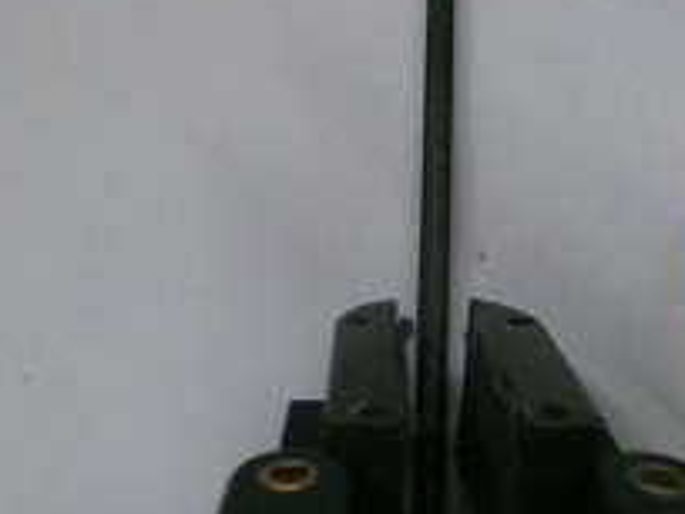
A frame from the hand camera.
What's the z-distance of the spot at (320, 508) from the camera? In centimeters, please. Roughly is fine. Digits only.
6
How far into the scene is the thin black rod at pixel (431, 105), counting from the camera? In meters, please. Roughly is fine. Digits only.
0.14
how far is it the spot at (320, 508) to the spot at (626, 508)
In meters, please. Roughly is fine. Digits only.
0.03
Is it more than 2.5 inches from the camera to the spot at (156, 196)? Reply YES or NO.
YES
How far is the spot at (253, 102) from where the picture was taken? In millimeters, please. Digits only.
143
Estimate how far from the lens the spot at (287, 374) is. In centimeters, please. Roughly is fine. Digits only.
12
